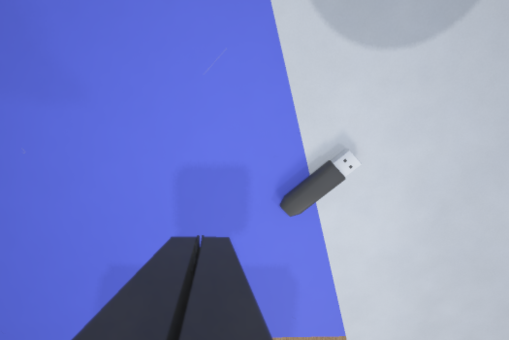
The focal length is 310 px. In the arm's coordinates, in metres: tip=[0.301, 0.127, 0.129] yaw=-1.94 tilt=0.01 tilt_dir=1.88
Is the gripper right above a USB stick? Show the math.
USB stick: at (319, 183)
Going straight down, the gripper lands at: (217, 150)
Gap right in the image ≈ 0.060 m
Gap up in the image ≈ -0.016 m
Image right, in the arm's axes = (cos(yaw), sin(yaw)) = (cos(-1.94), sin(-1.94)) = (-0.361, -0.933)
Image up, in the arm's axes = (-sin(yaw), cos(yaw)) = (0.933, -0.361)
Move = gap right × image right + gap up × image up = 0.060 × (-0.361, -0.933) + (-0.016) × (0.933, -0.361) = (-0.037, -0.050) m
New position = tip + move = (0.301, 0.127) + (-0.037, -0.050) = (0.264, 0.077) m
Distance to move = √((-0.037)² + (-0.050)²) = 0.062 m
Lined up (within 0.02 m)? 0.062 ≥ 0.02, so no
